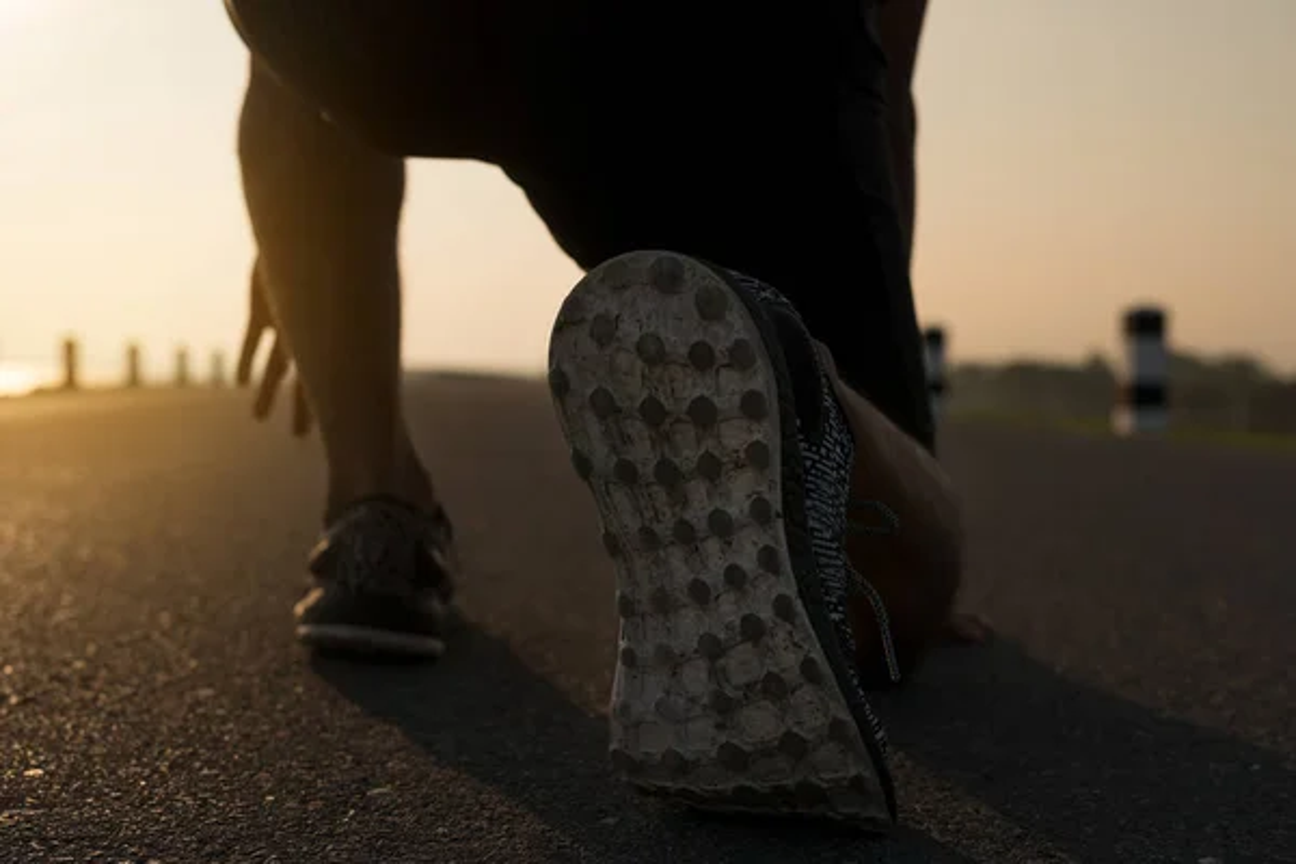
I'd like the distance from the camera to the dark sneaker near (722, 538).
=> 99.4 centimeters
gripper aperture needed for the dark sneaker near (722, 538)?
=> 10.8 centimeters
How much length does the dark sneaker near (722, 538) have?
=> 26.0 centimeters
